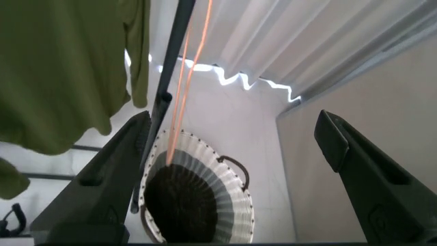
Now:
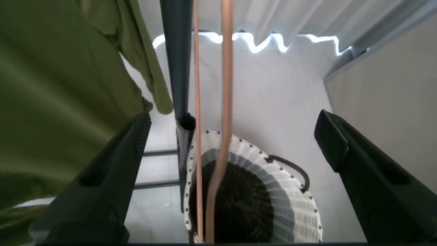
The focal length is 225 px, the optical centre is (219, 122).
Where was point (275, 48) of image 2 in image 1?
[240, 85]
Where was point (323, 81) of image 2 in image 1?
[276, 119]
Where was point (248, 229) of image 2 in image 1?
[192, 236]
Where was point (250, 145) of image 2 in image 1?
[207, 146]
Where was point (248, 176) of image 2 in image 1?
[199, 185]
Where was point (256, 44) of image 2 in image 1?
[225, 78]
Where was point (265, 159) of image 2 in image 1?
[217, 159]
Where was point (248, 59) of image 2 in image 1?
[216, 89]
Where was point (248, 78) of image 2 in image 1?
[214, 104]
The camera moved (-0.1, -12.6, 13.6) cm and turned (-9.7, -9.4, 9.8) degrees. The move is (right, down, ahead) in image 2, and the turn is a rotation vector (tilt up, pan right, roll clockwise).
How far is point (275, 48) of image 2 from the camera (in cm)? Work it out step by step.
Same point in image 1: (240, 85)
Lens distortion: small
Corrected for the turn = (240, 85) rotated by (9.7, 9.4, -9.8) degrees = (269, 36)
Disparity in y = 36 − 48 = -12 px
Pixels from centre = 36 − 122 = -86 px
Depth = (focal length × move down − pixels from centre × move ahead) / disparity = (225 × (-12.6) − (-86) × 13.6) / (-12) = (-2835 − (-1169.6)) / (-12) = -1665.4 / (-12) = 138.8 cm
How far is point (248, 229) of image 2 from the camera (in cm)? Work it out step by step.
Same point in image 1: (192, 236)
Lens distortion: small
Corrected for the turn = (192, 236) rotated by (9.7, 9.4, -9.8) degrees = (245, 191)
Disparity in y = 191 − 229 = -38 px
Pixels from centre = 191 − 122 = 69 px
Depth = (focal length × move down − pixels from centre × move ahead) / disparity = (225 × (-12.6) − 69 × 13.6) / (-38) = (-2835 − 938.4) / (-38) = -3773.4 / (-38) = 99.3 cm
